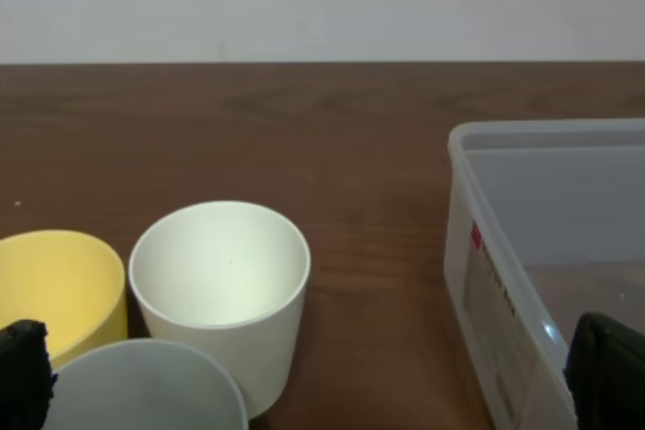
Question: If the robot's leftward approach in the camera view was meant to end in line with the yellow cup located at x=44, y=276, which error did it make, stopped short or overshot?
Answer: stopped short

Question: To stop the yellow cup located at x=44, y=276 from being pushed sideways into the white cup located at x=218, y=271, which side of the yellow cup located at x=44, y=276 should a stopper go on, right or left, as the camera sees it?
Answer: right

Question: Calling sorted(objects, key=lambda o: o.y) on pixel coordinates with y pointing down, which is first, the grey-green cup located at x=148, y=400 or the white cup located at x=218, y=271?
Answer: the white cup

